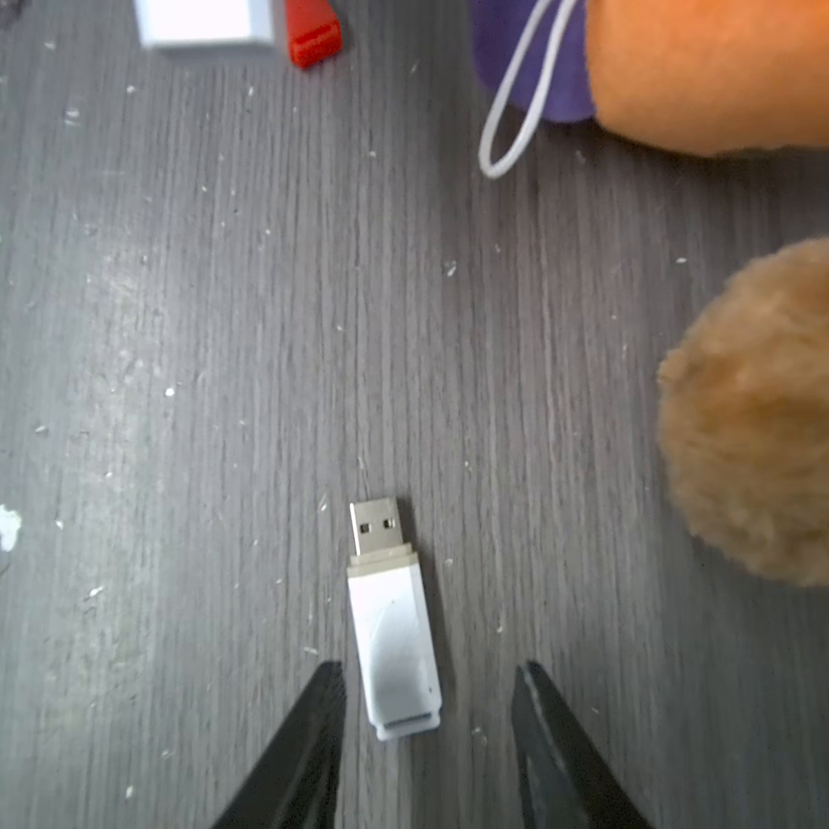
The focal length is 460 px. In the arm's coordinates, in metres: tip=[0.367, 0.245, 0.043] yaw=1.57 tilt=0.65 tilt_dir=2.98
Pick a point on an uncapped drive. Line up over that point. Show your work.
Uncapped drive: pixel (384, 617)
Spot straight below the gripper: (431, 655)
Error right in the picture ≈ -0.011 m
Error up in the picture ≈ 0.008 m
Picture right, in the arm's axes = (cos(yaw), sin(yaw)) = (cos(1.57), sin(1.57)) = (0.001, 1.000)
Picture up, in the arm's axes = (-sin(yaw), cos(yaw)) = (-1.000, 0.001)
Move = error right · picture right + error up · picture up = -0.011 · (0.001, 1.000) + 0.008 · (-1.000, 0.001) = (-0.008, -0.011) m
New position = tip + move = (0.367, 0.245) + (-0.008, -0.011) = (0.359, 0.234) m
Length of the move = √((-0.008)² + (-0.011)²) = 0.014 m
Already lined up (within 0.02 m)? 0.014 < 0.02, so yes
